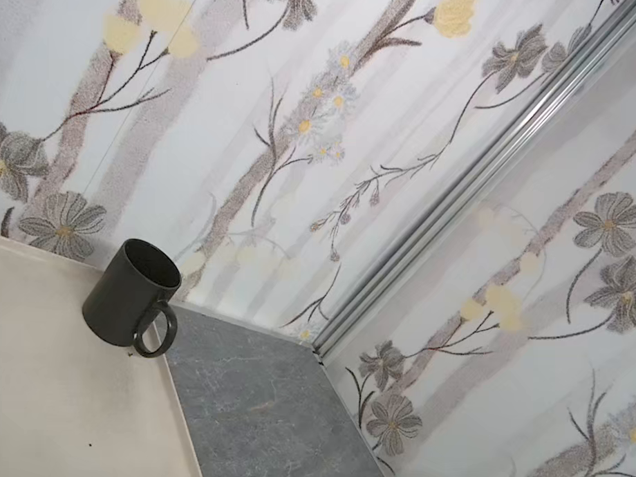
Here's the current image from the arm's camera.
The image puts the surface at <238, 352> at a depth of 0.722 meters.
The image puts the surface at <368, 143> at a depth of 0.792 meters.
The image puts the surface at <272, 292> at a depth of 0.868 meters.
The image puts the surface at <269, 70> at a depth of 0.628 meters.
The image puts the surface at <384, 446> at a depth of 0.881 meters.
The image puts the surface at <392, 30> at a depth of 0.692 meters.
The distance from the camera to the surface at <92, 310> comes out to 0.513 meters.
